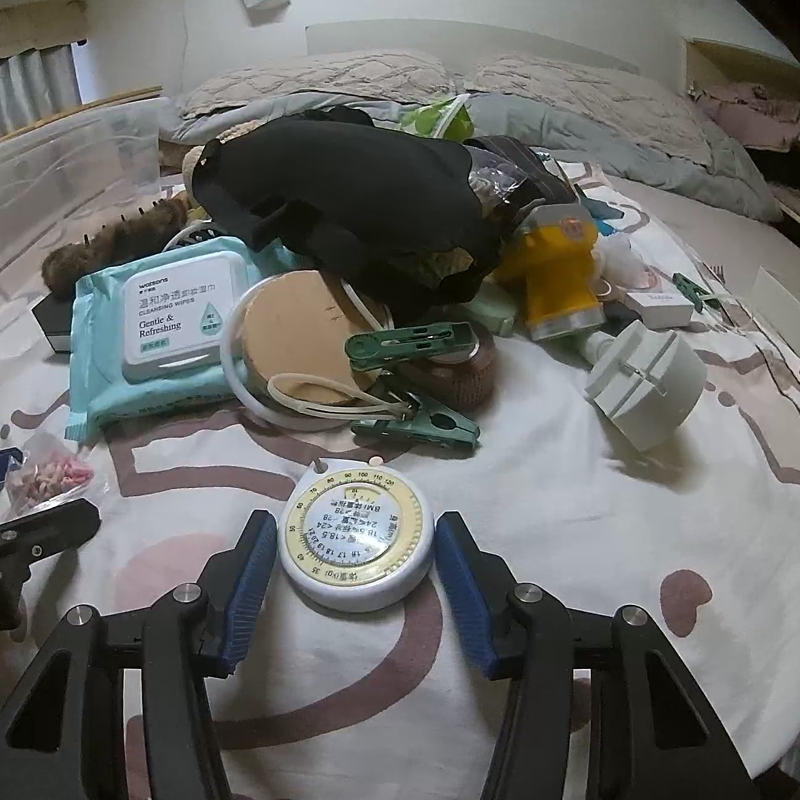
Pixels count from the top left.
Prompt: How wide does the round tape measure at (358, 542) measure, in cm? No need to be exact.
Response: 5 cm.

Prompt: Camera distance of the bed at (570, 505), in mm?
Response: 123 mm.

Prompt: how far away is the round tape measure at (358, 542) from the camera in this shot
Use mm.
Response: 109 mm.

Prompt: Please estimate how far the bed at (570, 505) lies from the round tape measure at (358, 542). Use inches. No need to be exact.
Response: 3 in.

